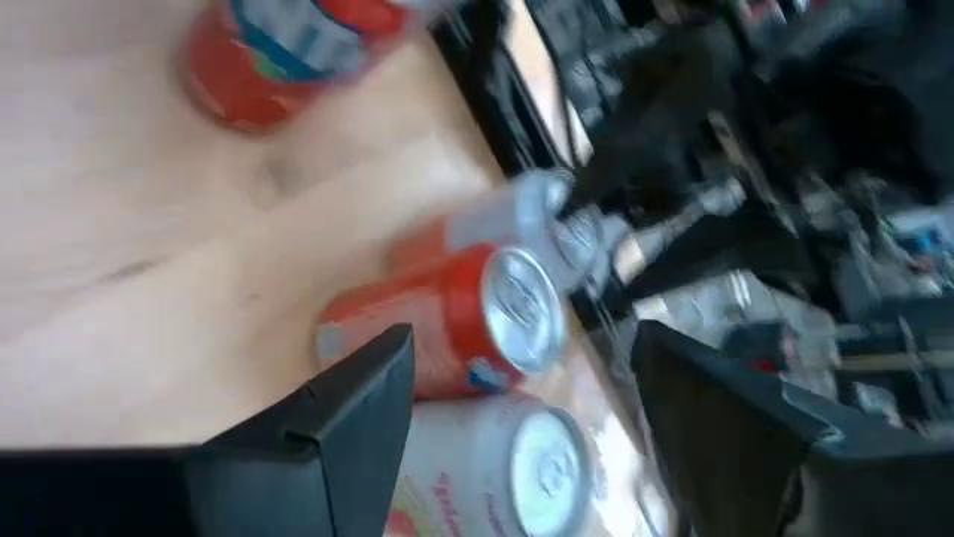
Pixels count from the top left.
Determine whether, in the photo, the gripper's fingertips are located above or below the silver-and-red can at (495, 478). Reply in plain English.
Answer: The gripper's fingertips appear above the silver-and-red can at (495, 478) in the photo.
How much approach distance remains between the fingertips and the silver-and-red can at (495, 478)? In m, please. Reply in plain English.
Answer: Looking down the gripper's axis, the fingertips are behind the silver-and-red can at (495, 478) by 0.041 metres.
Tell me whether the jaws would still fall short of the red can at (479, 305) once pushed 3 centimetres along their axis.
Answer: Yep.
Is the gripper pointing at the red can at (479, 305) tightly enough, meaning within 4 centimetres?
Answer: Yep.
